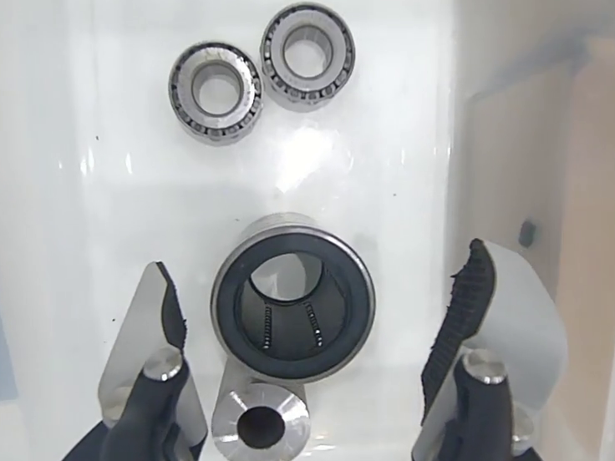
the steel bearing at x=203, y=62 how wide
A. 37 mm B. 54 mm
A
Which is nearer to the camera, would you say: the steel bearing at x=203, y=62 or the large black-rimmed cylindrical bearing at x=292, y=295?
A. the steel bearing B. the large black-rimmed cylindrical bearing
A
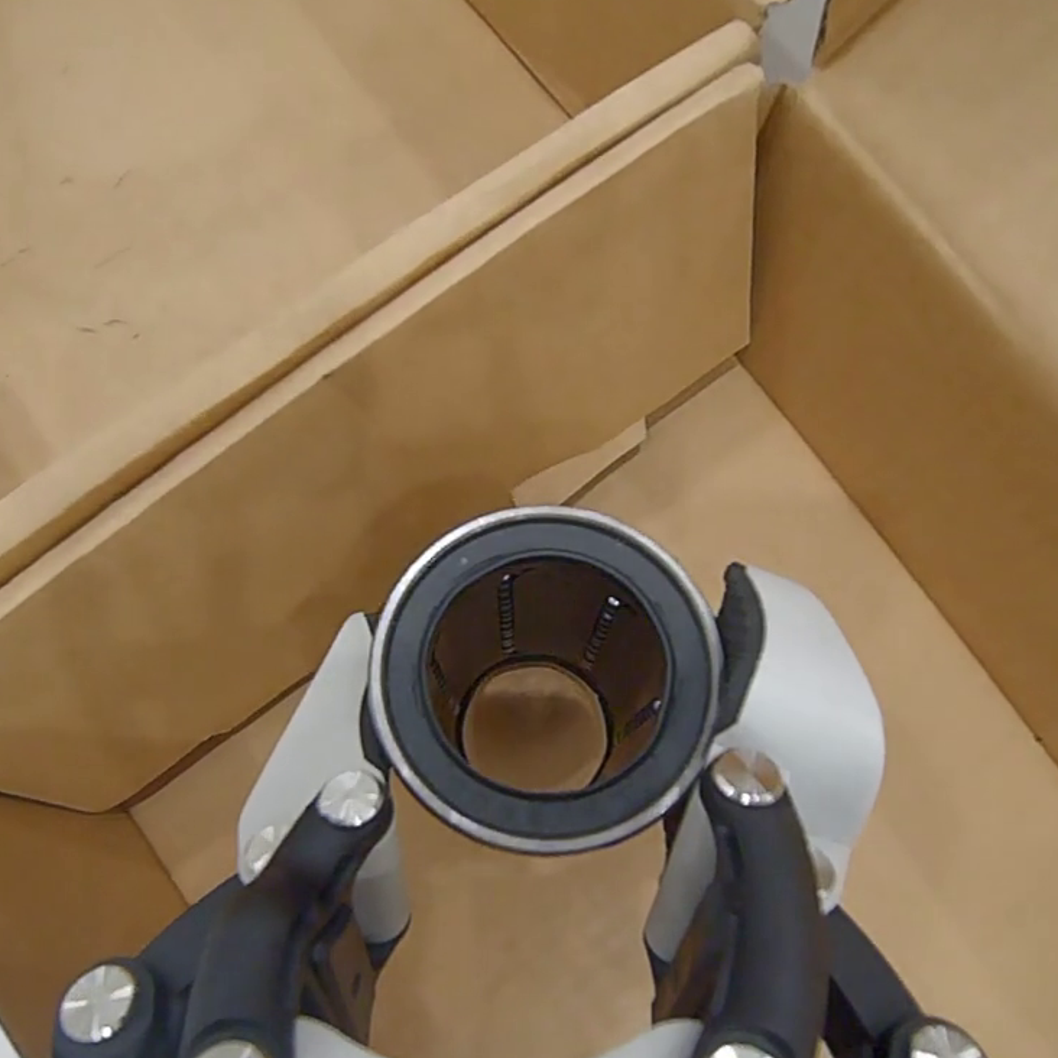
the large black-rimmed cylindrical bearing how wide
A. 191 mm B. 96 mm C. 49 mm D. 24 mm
C
